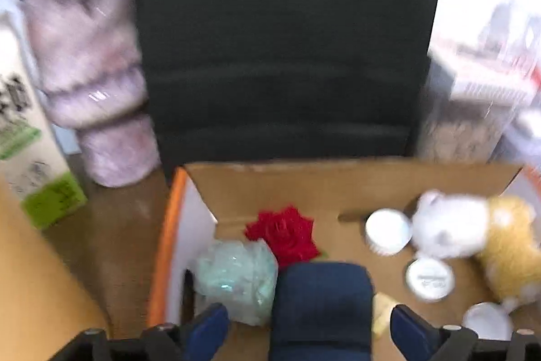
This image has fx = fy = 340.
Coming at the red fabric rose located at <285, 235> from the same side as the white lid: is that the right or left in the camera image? right
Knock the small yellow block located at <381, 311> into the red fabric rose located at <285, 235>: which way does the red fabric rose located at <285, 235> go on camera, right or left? left
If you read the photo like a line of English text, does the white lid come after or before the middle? after
